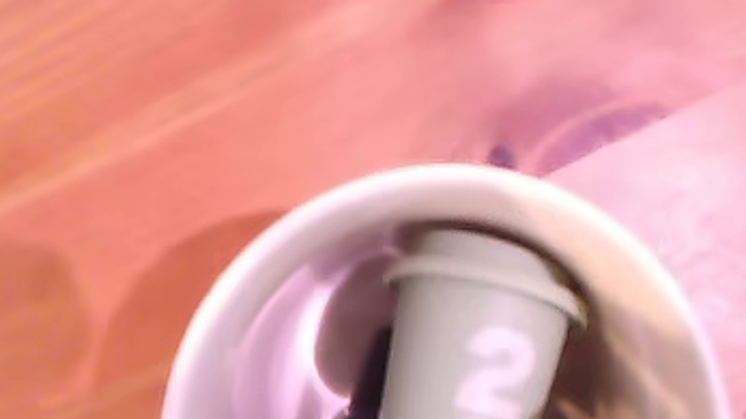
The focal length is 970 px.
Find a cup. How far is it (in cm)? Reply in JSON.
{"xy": [484, 310], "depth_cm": 16.0}
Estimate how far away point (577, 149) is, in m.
0.218
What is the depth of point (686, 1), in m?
0.219
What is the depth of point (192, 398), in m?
0.143
